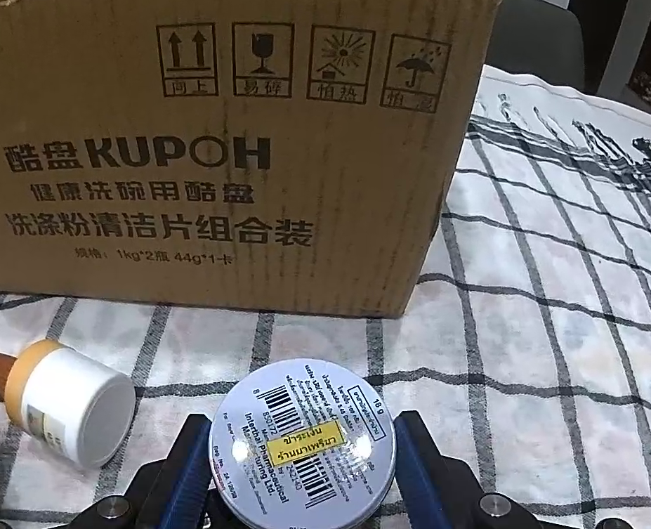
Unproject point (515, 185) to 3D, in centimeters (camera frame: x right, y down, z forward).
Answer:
(14.3, -6.2, 30.1)

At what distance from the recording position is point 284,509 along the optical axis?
0.090 m

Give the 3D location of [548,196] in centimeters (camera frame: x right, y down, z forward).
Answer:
(17.0, -5.5, 29.8)

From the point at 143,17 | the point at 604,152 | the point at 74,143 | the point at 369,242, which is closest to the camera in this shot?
the point at 143,17

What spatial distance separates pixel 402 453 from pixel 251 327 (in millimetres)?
111

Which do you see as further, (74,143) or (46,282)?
(46,282)

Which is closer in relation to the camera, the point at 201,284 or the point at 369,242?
the point at 369,242

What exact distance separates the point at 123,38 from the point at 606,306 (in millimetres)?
274

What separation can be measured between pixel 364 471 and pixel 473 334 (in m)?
0.123

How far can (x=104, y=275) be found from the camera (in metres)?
0.177

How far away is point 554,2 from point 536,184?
1275mm

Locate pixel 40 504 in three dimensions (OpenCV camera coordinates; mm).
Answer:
(-113, 92, 124)

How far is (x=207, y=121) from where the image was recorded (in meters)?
0.123

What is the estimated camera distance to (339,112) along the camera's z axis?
0.121 meters

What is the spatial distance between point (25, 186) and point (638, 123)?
2.277 ft

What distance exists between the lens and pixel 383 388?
17.7 cm

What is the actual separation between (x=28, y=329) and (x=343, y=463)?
174 mm

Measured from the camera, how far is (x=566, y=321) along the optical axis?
0.214 m

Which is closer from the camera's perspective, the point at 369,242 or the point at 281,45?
the point at 281,45

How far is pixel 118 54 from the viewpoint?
0.103m

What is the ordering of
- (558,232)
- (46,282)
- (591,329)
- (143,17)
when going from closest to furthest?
1. (143,17)
2. (46,282)
3. (591,329)
4. (558,232)

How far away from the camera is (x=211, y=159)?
0.437ft

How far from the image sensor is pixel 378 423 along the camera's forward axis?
10.5 cm
